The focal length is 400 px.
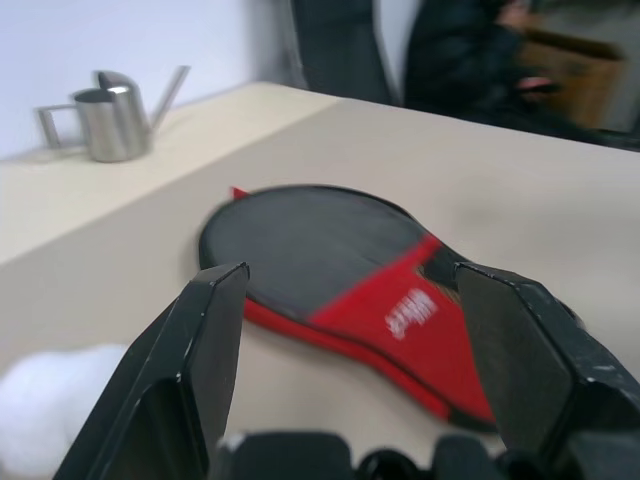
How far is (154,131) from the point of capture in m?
0.616

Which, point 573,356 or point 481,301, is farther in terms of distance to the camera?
point 481,301

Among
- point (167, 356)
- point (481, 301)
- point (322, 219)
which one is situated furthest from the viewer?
point (322, 219)

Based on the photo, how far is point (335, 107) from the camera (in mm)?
728

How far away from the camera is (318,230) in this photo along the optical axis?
1.192 feet

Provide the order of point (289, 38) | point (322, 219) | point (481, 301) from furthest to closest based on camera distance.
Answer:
point (289, 38) > point (322, 219) > point (481, 301)

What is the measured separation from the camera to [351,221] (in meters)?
0.374

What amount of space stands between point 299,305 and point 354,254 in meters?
0.078

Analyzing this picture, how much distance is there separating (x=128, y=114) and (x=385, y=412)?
519mm

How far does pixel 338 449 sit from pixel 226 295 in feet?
0.137

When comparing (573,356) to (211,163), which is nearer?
(573,356)

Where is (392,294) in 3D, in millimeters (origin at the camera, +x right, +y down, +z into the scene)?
(49, 38, 277)

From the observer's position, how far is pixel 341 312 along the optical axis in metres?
0.263

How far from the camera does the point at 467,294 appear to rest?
9.9 cm

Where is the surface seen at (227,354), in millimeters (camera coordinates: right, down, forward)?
(-20, 24, 81)

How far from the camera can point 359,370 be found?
0.245 metres

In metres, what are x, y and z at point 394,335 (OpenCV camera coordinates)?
(0.045, 0.060, 0.245)

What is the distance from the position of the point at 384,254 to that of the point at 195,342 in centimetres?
26.9

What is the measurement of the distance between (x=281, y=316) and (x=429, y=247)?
0.143m

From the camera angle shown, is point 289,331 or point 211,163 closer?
point 289,331

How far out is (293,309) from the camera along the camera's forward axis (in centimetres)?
26.5

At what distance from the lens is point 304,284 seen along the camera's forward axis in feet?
0.953

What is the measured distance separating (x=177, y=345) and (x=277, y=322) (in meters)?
0.201
